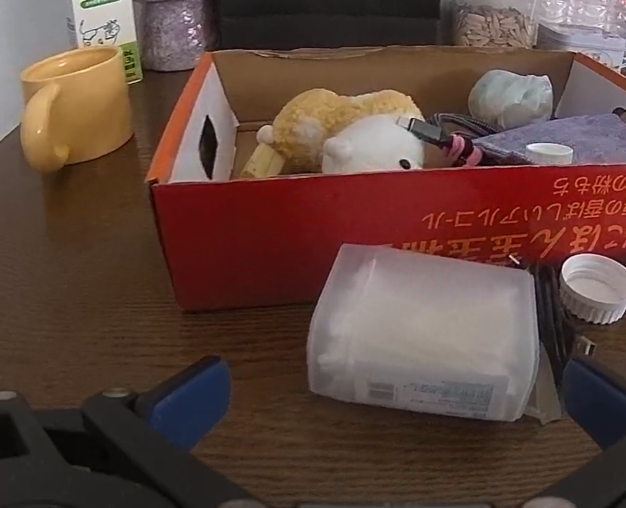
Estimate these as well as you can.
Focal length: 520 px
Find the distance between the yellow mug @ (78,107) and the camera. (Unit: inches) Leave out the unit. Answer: 14.7
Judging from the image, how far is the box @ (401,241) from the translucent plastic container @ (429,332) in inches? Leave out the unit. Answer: 2.4
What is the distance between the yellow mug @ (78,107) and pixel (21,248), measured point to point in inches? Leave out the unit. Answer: 5.1
